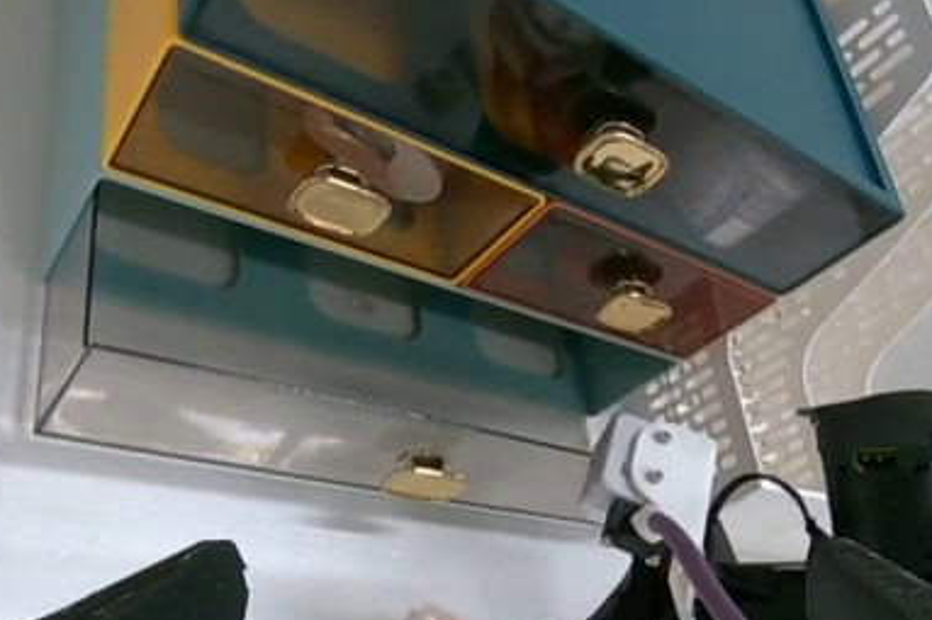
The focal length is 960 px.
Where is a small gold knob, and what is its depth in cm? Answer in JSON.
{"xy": [621, 161], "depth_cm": 37.7}
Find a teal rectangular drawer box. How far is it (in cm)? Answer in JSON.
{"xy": [604, 35], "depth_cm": 33.9}
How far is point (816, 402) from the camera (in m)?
0.648
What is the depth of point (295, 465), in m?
0.451
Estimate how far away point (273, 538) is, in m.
0.433
